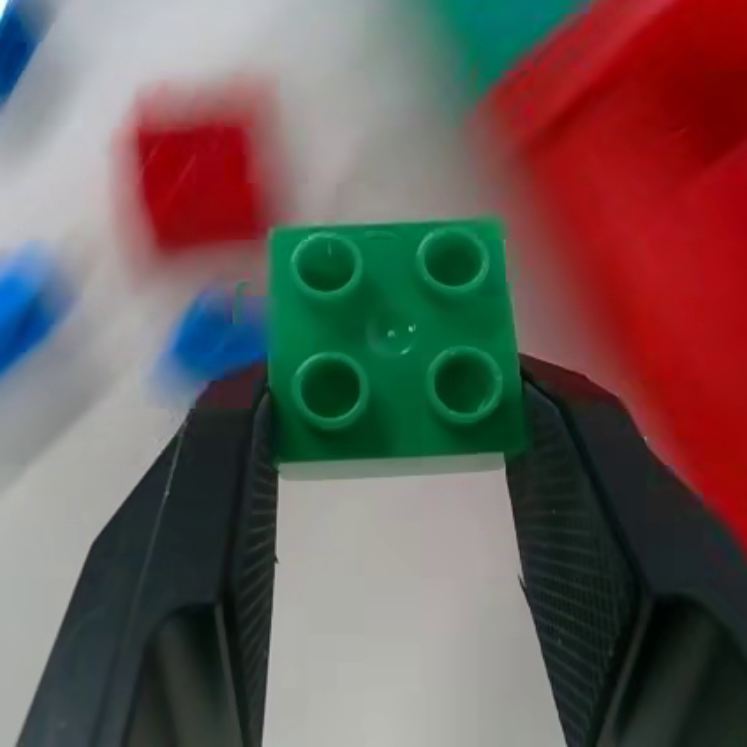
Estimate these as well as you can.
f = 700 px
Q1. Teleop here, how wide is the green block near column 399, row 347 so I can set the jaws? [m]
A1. Approx. 0.031 m.

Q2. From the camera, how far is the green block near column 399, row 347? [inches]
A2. Approx. 3.4 in.

